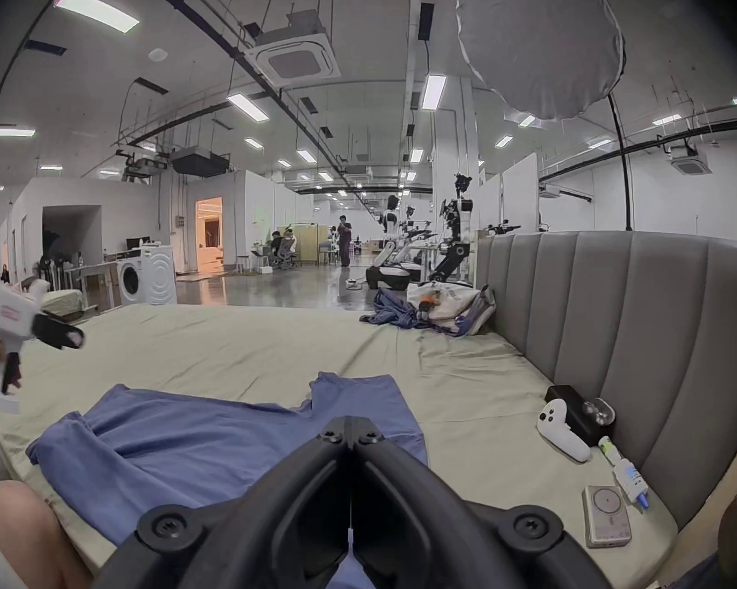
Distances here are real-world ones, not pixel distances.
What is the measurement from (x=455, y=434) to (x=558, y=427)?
0.585 ft

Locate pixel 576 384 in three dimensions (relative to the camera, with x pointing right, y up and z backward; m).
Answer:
(0.439, -0.176, -0.417)

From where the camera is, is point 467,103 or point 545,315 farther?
point 467,103

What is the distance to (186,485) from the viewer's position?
0.709 ft

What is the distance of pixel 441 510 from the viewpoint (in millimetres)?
50

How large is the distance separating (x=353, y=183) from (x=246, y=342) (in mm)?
7582

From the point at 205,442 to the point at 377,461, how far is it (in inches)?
14.87

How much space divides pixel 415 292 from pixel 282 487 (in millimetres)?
1065

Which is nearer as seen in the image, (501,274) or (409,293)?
(501,274)

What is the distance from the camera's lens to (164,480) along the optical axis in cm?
20.9

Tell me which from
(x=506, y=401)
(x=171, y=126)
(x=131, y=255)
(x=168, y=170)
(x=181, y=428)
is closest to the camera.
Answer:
(x=181, y=428)

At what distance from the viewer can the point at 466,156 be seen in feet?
18.104

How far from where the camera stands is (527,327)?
2.137 ft

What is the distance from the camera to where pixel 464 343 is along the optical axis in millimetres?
770

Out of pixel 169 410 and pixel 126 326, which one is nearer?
pixel 169 410

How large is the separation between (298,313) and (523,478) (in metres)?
1.001

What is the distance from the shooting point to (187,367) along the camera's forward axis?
21.03 inches

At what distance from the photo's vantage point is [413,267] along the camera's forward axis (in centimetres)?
491.1

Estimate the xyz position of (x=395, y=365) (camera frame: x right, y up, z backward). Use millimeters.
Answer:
(67, -174, -626)

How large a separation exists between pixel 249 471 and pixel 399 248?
434.3 cm

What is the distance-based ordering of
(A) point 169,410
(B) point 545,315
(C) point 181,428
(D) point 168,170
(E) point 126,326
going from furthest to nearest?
(D) point 168,170, (E) point 126,326, (B) point 545,315, (A) point 169,410, (C) point 181,428

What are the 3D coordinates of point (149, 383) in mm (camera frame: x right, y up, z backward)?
(-499, -196, -434)

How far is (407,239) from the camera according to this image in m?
4.220
